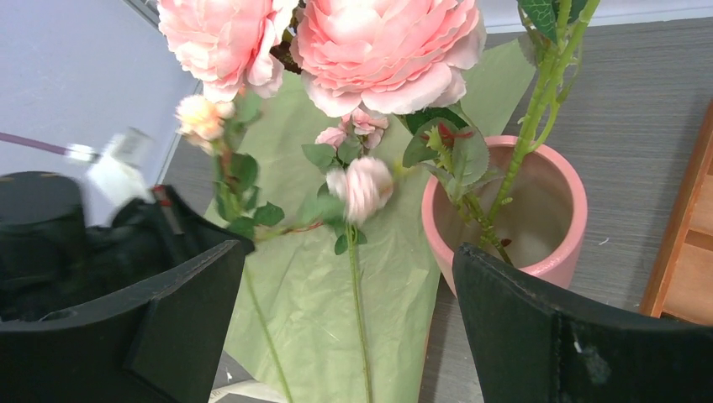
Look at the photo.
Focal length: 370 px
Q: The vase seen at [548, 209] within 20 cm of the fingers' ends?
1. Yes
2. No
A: 1.
